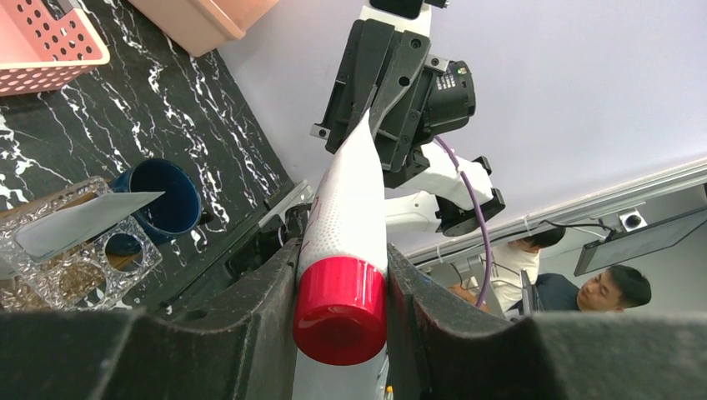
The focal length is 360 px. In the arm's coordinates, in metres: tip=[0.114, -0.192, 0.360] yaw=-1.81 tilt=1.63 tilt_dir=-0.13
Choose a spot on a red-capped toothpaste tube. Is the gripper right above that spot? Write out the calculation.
Red-capped toothpaste tube: at (342, 268)
Spot straight below the gripper: left of the picture
Gap right in the picture ≈ -0.022 m (as if seen from straight overhead; perspective puts the point's pixel right of the landing spot)
Gap up in the picture ≈ -0.030 m
Picture right, in the arm's axes = (cos(yaw), sin(yaw)) = (cos(-1.81), sin(-1.81)) = (-0.237, -0.972)
Picture up, in the arm's axes = (-sin(yaw), cos(yaw)) = (0.972, -0.237)
Move = gap right * picture right + gap up * picture up = -0.022 * (-0.237, -0.972) + (-0.030) * (0.972, -0.237) = (-0.024, 0.028) m
Goal = tip + move = (0.114, -0.192) + (-0.024, 0.028) = (0.090, -0.164) m
Distance to move = sqrt((-0.024)^2 + 0.028^2) = 0.037 m
Lined up (within 0.02 m)? 0.037 >= 0.02, so no
